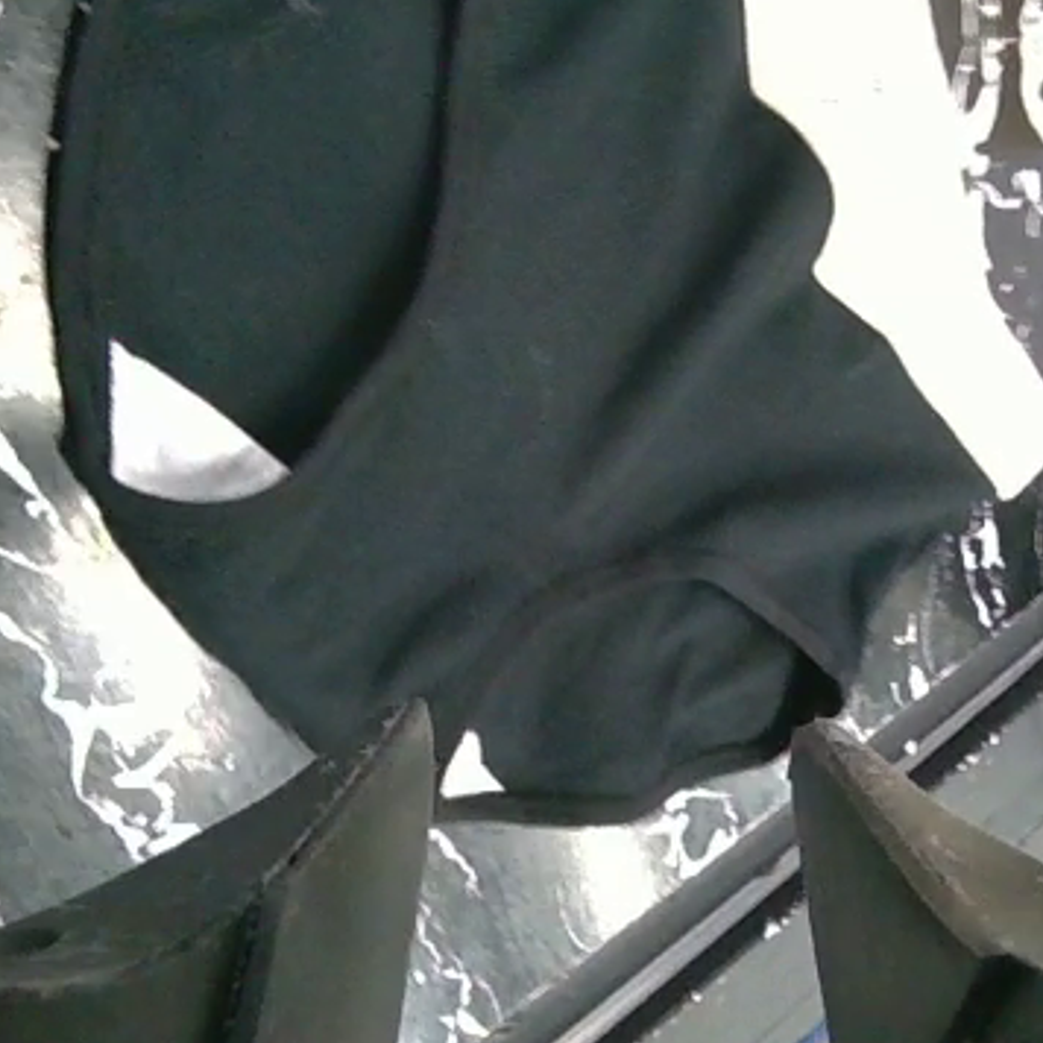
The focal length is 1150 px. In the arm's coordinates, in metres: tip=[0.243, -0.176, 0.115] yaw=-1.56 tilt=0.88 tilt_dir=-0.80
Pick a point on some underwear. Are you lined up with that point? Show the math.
Underwear: at (481, 314)
Going straight down, the gripper lands at: (260, 557)
Gap right in the picture ≈ 0.053 m
Gap up in the picture ≈ 0.044 m
Picture right, in the arm's axes = (cos(yaw), sin(yaw)) = (cos(-1.56), sin(-1.56)) = (0.011, -1.000)
Picture up, in the arm's axes = (-sin(yaw), cos(yaw)) = (1.000, 0.011)
Move = gap right × picture right + gap up × picture up = 0.053 × (0.011, -1.000) + 0.044 × (1.000, 0.011) = (0.045, -0.053) m
Goal = tip + move = (0.243, -0.176) + (0.045, -0.053) = (0.288, -0.229) m
Length of the move = √(0.045² + (-0.053)²) = 0.070 m
Lined up (within 0.02 m)? 0.070 ≥ 0.02, so no
